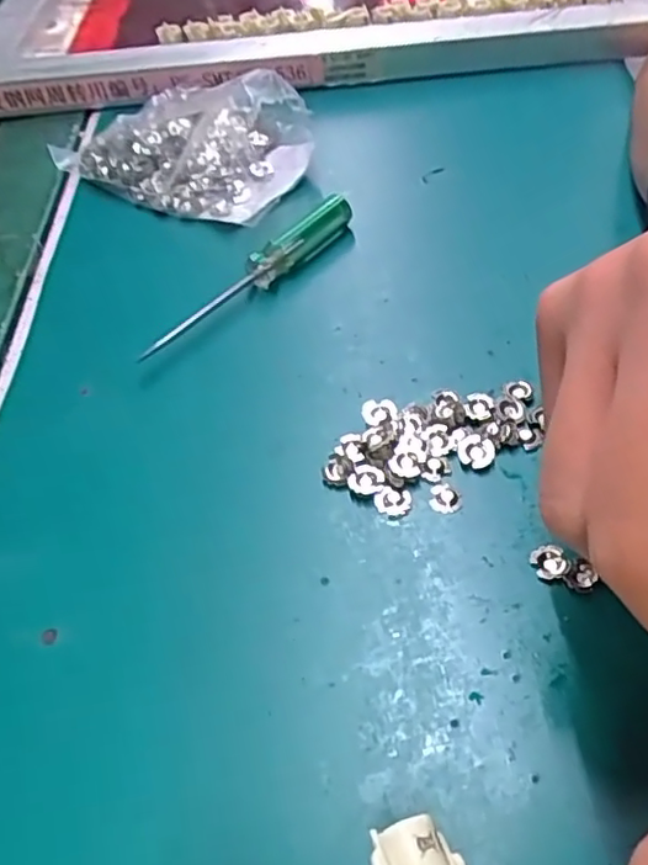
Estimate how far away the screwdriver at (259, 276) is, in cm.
29.9
